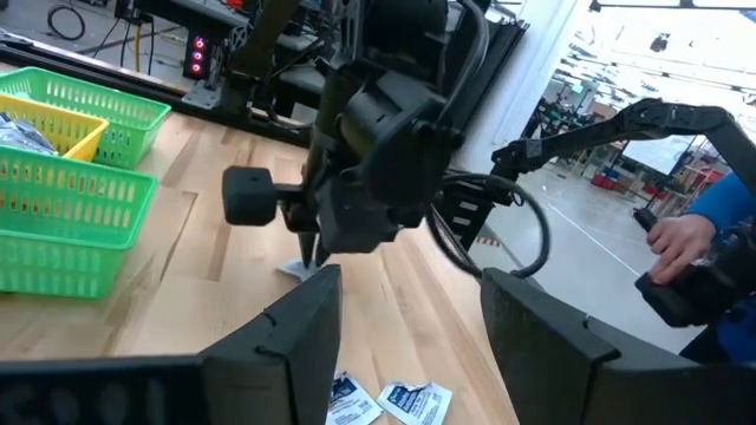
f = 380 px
The approach depth from the fingertips to the green bin seen at (x=75, y=202) is about 20.7 cm.
To line the gripper up with the yellow bin seen at (x=72, y=130) in its own frame, it must move 0.5 cm up.
For a straight-on approach to the white packet seen at (x=416, y=403), shift the end effector 1.6 cm right and 18.0 cm down.
The lateral move that lines the hand up with the yellow bin seen at (x=72, y=130) is 33.2 cm left.
Compared with the jaws, the green bin seen at (x=75, y=202) is off to the left.
